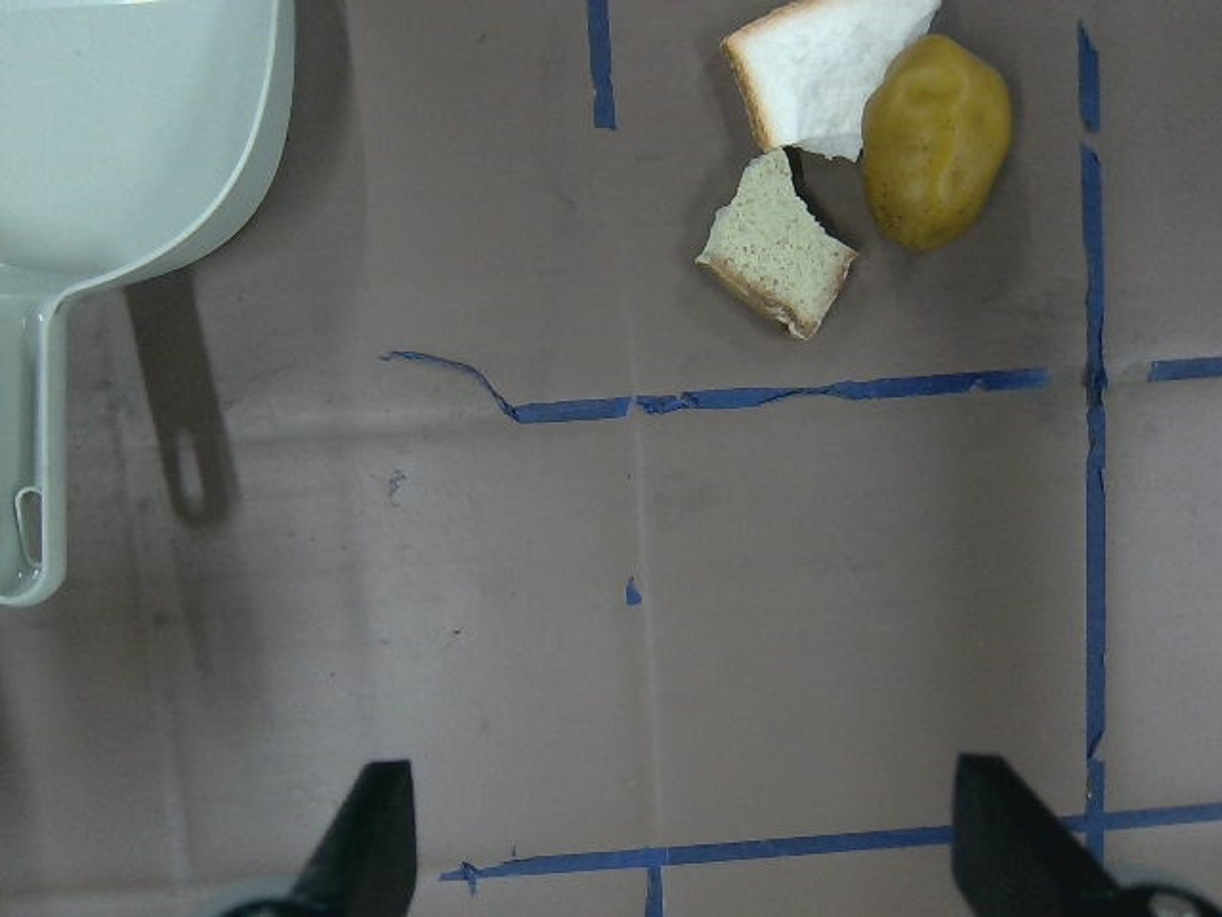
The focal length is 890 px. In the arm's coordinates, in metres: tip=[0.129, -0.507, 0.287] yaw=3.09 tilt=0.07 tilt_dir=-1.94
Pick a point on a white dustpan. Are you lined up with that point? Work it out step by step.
White dustpan: pixel (142, 109)
Where the gripper would land: (628, 547)
Gap right in the picture ≈ -0.230 m
Gap up in the picture ≈ 0.218 m
Picture right, in the arm's axes = (cos(yaw), sin(yaw)) = (cos(3.09), sin(3.09)) = (-0.999, 0.052)
Picture up, in the arm's axes = (-sin(yaw), cos(yaw)) = (-0.052, -0.999)
Move = gap right × picture right + gap up × picture up = -0.230 × (-0.999, 0.052) + 0.218 × (-0.052, -0.999) = (0.218, -0.230) m
Goal = tip + move = (0.129, -0.507) + (0.218, -0.230) = (0.347, -0.737) m
Length of the move = √(0.218² + (-0.230)²) = 0.317 m
Lined up (within 0.02 m)? 0.317 ≥ 0.02, so no
